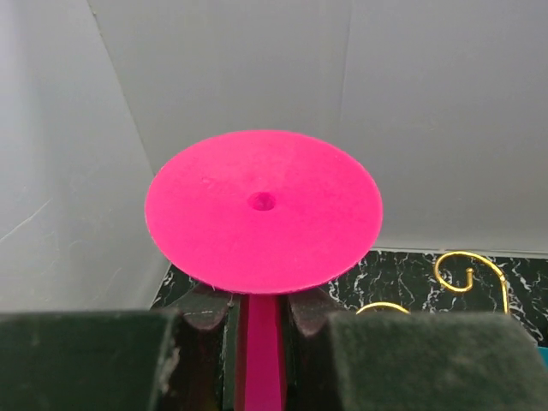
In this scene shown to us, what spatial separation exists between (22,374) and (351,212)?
0.279 ft

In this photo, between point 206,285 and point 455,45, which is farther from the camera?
point 455,45

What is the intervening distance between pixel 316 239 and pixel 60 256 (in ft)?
1.738

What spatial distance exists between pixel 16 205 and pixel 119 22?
34.2cm

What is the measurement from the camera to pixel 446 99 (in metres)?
0.572

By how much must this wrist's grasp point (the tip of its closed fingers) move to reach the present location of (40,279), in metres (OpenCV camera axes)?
(-0.321, 0.083, 0.322)

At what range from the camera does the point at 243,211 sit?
0.100 meters

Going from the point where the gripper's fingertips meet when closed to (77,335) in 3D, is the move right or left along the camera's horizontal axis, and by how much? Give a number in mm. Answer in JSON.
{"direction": "left", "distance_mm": 16}

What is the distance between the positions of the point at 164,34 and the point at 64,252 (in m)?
0.392

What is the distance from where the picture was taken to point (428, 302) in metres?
0.648

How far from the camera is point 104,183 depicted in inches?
23.46

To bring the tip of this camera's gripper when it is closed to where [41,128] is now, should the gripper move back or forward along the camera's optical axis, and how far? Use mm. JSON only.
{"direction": "forward", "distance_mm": 314}

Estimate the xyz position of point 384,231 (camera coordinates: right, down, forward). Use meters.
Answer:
(0.266, 0.054, 0.768)

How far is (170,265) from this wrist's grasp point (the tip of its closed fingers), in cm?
69.5

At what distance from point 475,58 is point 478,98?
6.8cm

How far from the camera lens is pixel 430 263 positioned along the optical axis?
71.9 centimetres

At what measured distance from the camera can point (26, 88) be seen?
438 mm

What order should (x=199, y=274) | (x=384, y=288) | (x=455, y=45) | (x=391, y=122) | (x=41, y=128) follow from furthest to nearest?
(x=384, y=288) > (x=391, y=122) > (x=455, y=45) > (x=41, y=128) > (x=199, y=274)

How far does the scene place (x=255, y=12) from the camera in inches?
20.84

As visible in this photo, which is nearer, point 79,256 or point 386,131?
point 79,256

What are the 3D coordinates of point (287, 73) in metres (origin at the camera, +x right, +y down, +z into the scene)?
(0.034, -0.235, 0.584)

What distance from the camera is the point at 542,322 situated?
0.595m

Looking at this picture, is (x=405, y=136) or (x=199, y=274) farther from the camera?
(x=405, y=136)

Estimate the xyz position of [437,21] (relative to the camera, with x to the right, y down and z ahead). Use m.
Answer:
(0.258, -0.282, 0.502)

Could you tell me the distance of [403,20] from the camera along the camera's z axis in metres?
0.509

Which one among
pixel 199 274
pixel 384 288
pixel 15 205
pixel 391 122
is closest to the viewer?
pixel 199 274

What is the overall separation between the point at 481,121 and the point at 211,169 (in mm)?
631
